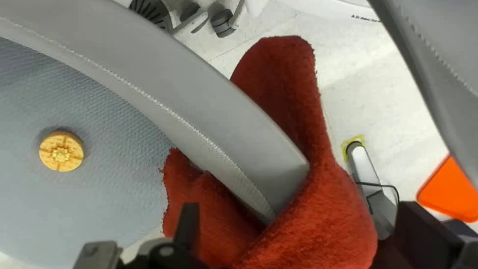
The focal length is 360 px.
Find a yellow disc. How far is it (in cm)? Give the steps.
Position in the image: (61, 151)
Edges: (57, 171), (66, 130)
Size in pixels = √((66 - 57)² + (171 - 130)²) = 42 px
Real size ≈ 8.0 cm
Depth = focal length · real size / size in pixels = 360 · 8.0 / 42 = 68.6 cm
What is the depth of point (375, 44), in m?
1.11
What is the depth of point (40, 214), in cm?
72.3
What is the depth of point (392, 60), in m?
1.14
